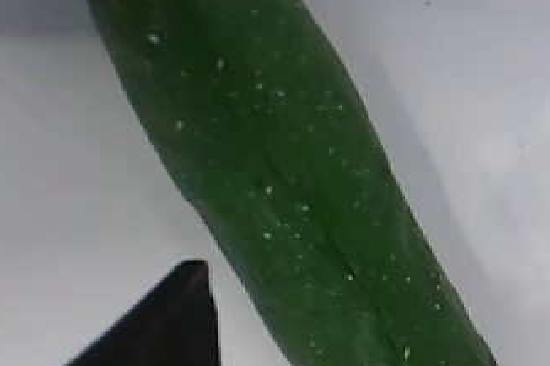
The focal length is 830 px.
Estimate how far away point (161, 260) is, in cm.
19.7
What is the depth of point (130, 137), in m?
0.195
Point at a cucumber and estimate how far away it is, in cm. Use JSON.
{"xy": [240, 91], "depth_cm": 16.0}
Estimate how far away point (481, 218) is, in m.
0.230
